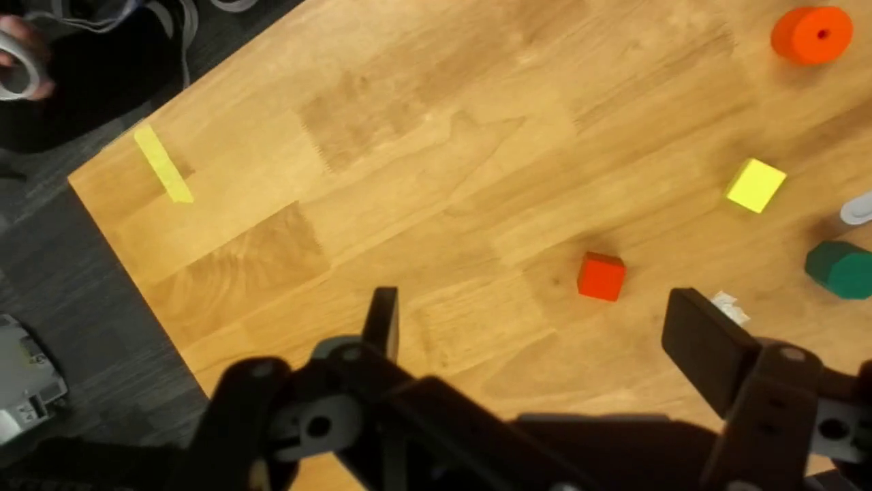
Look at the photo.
Is the red cube seen at (601,277) small enough across to fit a 5 cm opening? Yes or no?
=> Yes
what depth is the red cube seen at (601,277) at
(Unit: centimeters) A rough figure will do.
=> 42 cm
